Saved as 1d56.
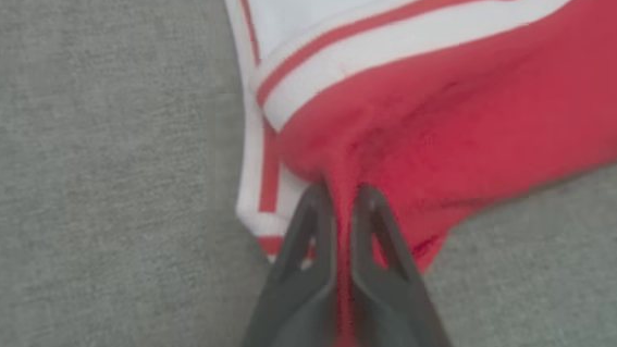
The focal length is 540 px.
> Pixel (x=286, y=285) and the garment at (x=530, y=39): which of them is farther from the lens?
the garment at (x=530, y=39)
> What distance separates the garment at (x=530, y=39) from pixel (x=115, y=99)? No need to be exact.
10 cm
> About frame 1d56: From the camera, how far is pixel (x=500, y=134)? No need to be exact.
13 cm
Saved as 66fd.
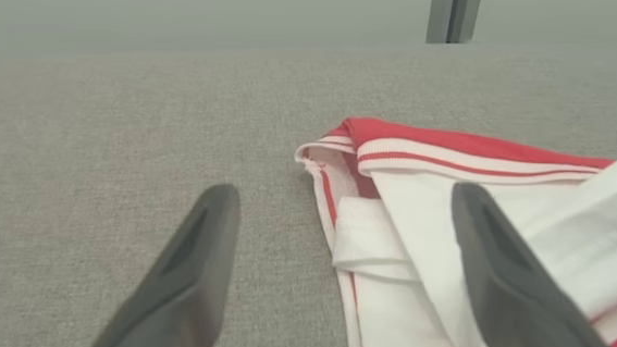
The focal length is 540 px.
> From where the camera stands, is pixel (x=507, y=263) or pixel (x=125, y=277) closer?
pixel (x=507, y=263)
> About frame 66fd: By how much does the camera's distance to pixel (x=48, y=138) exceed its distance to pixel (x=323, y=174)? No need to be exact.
5 cm
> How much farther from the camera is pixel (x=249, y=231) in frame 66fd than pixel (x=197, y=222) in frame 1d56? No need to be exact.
10 cm
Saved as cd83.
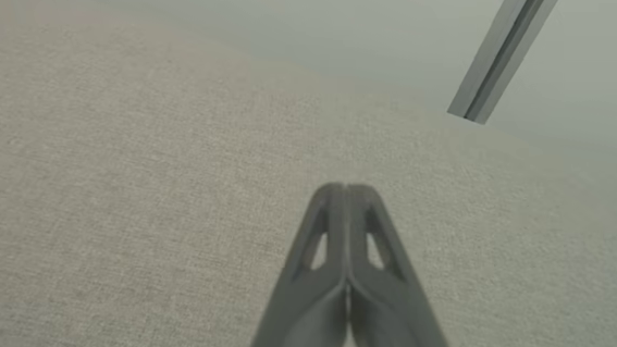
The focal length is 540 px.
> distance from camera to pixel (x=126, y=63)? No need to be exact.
38 cm
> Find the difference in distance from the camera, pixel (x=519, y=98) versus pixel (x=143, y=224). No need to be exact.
50 cm
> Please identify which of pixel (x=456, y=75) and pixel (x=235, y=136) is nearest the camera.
pixel (x=235, y=136)
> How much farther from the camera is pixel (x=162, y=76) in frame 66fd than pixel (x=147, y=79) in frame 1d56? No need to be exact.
22 cm
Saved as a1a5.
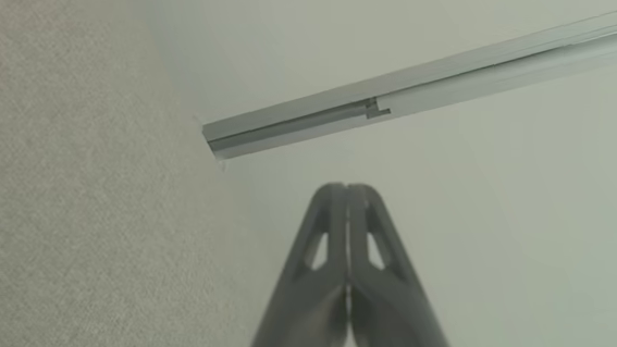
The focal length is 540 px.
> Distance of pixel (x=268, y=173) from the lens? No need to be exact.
80 cm
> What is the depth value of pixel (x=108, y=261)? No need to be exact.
28 cm
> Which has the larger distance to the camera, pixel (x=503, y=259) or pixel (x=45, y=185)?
pixel (x=503, y=259)
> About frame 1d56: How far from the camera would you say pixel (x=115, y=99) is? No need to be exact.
13 cm
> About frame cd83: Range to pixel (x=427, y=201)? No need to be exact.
34 cm
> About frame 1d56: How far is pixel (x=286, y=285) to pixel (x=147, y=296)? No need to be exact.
5 cm
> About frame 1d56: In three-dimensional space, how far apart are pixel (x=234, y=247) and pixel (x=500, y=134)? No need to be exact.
7 cm
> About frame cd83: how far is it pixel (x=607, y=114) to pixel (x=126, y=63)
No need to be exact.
68 cm
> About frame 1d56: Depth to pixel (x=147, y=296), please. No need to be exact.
12 cm
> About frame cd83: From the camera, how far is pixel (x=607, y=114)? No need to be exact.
76 cm
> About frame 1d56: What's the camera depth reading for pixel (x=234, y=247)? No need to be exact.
12 cm
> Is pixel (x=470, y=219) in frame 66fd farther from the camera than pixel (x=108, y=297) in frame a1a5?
no
